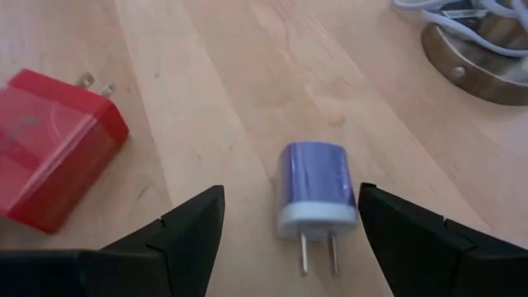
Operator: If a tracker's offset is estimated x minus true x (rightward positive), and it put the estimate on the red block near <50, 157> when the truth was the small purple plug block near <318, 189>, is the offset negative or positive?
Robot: negative
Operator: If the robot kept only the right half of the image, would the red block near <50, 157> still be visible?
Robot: no
